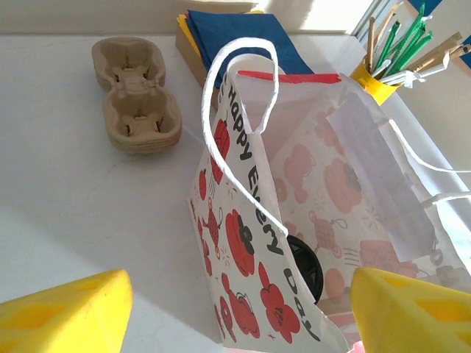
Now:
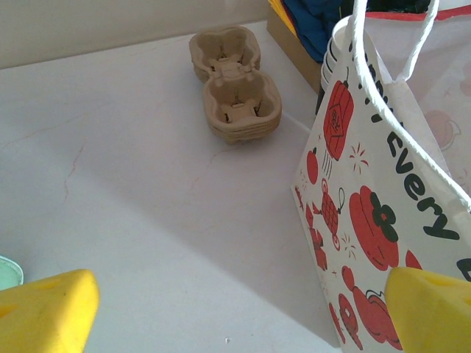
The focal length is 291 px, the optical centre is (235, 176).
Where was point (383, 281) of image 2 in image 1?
[246, 285]
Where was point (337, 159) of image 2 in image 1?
[218, 183]
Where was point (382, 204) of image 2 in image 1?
[244, 225]
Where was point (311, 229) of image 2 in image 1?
[201, 239]
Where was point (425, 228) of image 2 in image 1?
[267, 245]
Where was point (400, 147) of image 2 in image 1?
[254, 184]
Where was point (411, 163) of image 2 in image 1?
[259, 197]
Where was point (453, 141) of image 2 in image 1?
[311, 170]
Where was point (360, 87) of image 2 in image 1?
[233, 129]
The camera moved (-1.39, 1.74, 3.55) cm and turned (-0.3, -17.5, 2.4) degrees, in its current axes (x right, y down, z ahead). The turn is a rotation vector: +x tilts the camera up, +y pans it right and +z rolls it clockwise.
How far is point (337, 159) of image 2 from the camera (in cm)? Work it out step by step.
Match in image 1: (218, 183)
Lens distortion: small
Without the rotation = (218, 183) rotated by (0.3, 17.5, -2.4) degrees = (309, 180)
Parallax in x = 309 - 337 = -28 px
Pixels from centre = 309 - 235 = 74 px
Depth = (focal length * move right - pixels from centre * move ahead) / parallax = (291 * (-1.39) - 74 * 3.55) / (-28) = (-404.49 - 262.7) / (-28) = -667.19 / (-28) = 23.8 cm
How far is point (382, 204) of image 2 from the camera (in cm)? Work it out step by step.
Match in image 1: (244, 225)
Lens distortion: small
Without the rotation = (244, 225) rotated by (0.3, 17.5, -2.4) degrees = (339, 224)
Parallax in x = 339 - 382 = -43 px
Pixels from centre = 339 - 235 = 104 px
Depth = (focal length * move right - pixels from centre * move ahead) / parallax = (291 * (-1.39) - 104 * 3.55) / (-43) = (-404.49 - 369.2) / (-43) = -773.69 / (-43) = 18.0 cm
